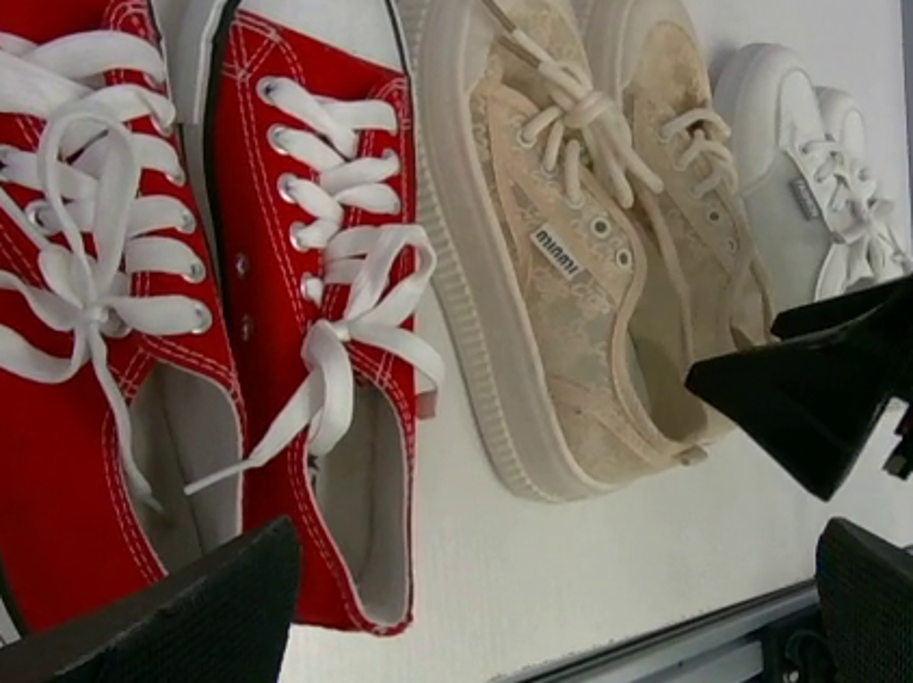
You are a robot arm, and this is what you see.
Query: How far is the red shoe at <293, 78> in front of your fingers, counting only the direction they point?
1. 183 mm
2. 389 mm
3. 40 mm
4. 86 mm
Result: 1.
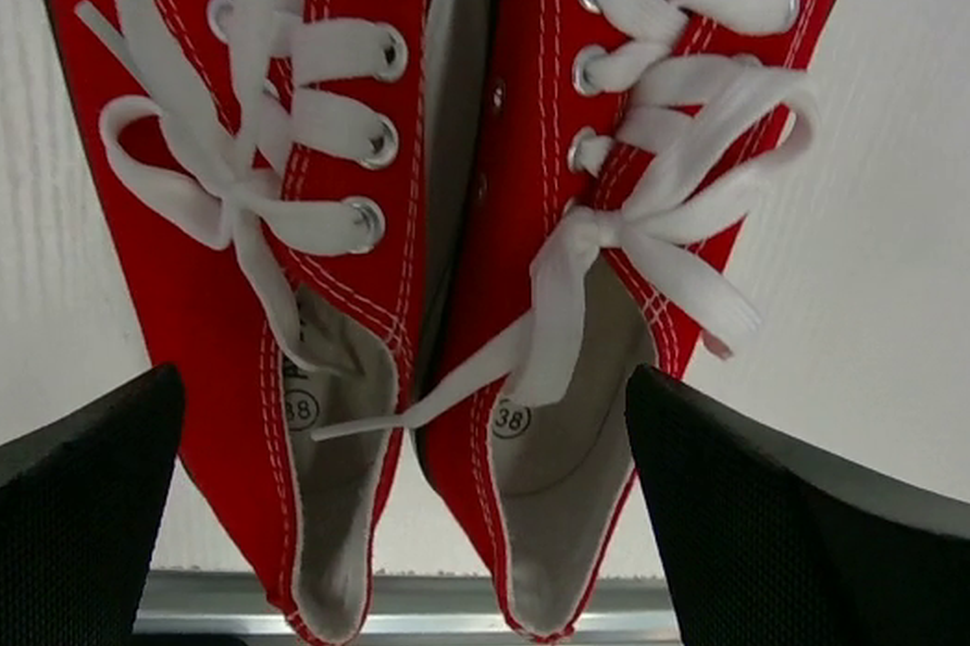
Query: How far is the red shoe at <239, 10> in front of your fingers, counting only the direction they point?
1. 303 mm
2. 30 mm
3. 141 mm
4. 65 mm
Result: 2.
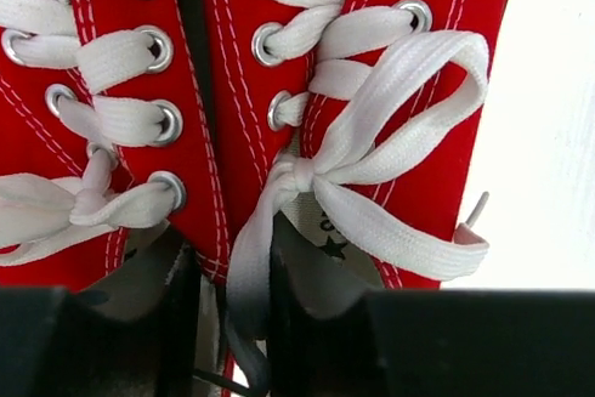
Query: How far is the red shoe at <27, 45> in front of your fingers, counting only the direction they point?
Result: 8 mm
